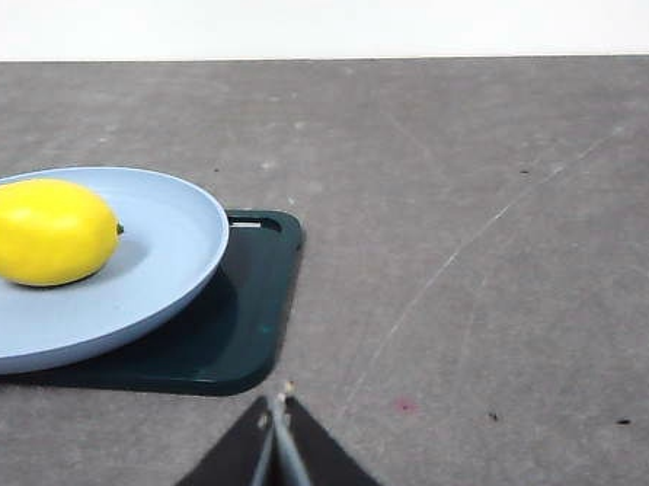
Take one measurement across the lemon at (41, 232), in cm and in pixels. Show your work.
Physical size ≈ 5.7 cm
Opposite edges: (32, 178), (50, 286)
Apparent size = √((50 − 32)² + (286 − 178)²) = 109 px
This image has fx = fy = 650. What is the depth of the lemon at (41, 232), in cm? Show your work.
Distance = focal length × physical size / apparent size = 650 × 5.7 / 109 = 34.0 cm
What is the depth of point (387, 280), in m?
0.367
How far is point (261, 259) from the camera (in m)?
0.383
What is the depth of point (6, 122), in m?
0.597
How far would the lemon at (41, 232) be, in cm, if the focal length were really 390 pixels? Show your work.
Distance = focal length × physical size / apparent size = 390 × 5.7 / 109 = 20.4 cm
